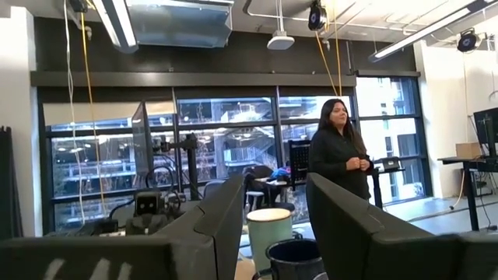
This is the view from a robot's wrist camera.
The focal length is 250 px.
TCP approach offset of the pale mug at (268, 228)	0.302 m
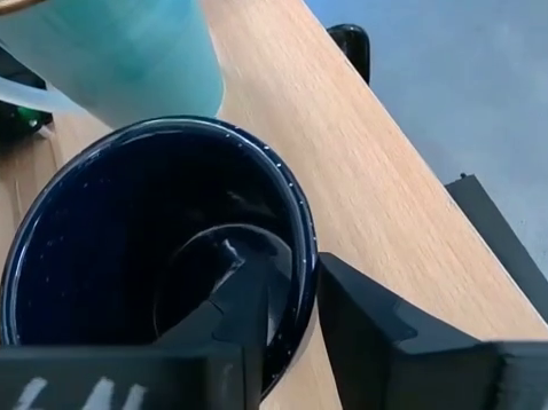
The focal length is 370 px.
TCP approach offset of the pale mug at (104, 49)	0.076 m
